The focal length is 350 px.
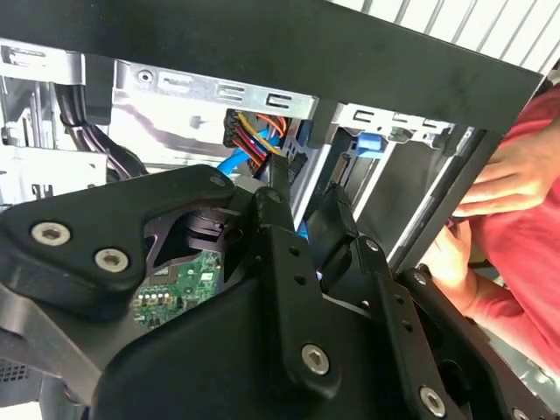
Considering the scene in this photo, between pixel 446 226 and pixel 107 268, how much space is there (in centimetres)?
51.6

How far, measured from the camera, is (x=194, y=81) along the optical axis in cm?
13.4

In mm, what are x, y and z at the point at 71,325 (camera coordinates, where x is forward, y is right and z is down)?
(62, -37, 21)

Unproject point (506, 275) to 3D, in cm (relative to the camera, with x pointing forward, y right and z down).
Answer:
(67.0, 44.4, 13.0)

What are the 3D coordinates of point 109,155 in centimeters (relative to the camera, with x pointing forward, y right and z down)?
(18.2, -8.9, -2.8)

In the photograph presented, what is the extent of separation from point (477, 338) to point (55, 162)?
0.163m

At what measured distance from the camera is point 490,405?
3.08 inches

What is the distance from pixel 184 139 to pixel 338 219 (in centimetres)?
23.4

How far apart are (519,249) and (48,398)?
731 millimetres

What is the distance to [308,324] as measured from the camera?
0.229 feet

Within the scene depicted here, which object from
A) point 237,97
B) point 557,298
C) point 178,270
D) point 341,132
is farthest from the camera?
point 557,298

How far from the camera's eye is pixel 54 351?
0.062 metres

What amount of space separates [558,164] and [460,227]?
0.146m

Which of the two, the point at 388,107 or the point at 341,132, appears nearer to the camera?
the point at 388,107

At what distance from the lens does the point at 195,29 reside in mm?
121

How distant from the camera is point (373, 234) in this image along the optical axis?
11.93 inches

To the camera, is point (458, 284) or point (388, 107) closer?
point (388, 107)

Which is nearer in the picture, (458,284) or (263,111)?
(263,111)

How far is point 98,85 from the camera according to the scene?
0.124 meters

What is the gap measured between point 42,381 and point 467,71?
0.341m

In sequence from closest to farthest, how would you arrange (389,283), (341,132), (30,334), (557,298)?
(30,334) → (389,283) → (341,132) → (557,298)

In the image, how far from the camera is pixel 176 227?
0.342 ft

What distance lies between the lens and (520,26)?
379 millimetres
